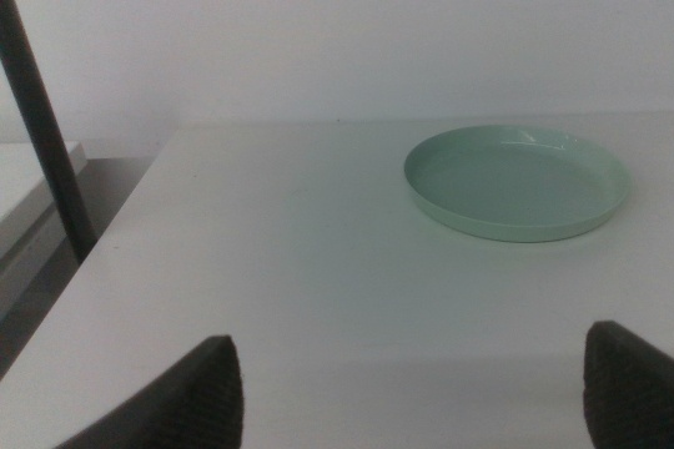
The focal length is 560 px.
(1) Pulling the dark post at (x=20, y=67) toward the side edge of the photo it's closest to: left or right?
Solution: Left
(2) Scanning the image from right to left, would you reach the dark post at (x=20, y=67) after or before the gripper?
Solution: After
